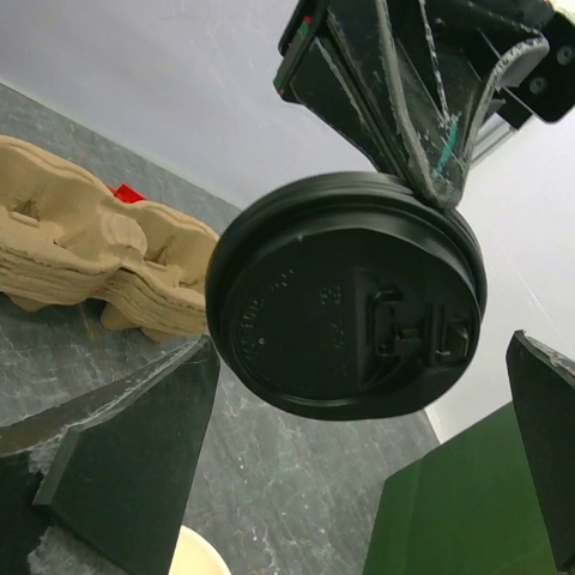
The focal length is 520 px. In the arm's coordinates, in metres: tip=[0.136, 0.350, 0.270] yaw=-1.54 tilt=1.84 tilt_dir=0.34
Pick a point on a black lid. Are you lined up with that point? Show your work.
Black lid: at (345, 276)
Going straight down, the gripper lands at: (360, 347)
Offset right in the picture ≈ -0.018 m
Offset up in the picture ≈ 0.003 m
Picture right, in the arm's axes = (cos(yaw), sin(yaw)) = (cos(-1.54), sin(-1.54)) = (0.031, -1.000)
Picture up, in the arm's axes = (-sin(yaw), cos(yaw)) = (1.000, 0.031)
Move = offset right × picture right + offset up × picture up = -0.018 × (0.031, -1.000) + 0.003 × (1.000, 0.031) = (0.002, 0.018) m
Target = tip + move = (0.136, 0.350) + (0.002, 0.018) = (0.138, 0.368) m
Distance to move = √(0.002² + 0.018²) = 0.018 m
Lined up (within 0.02 m)? 0.018 < 0.02, so yes
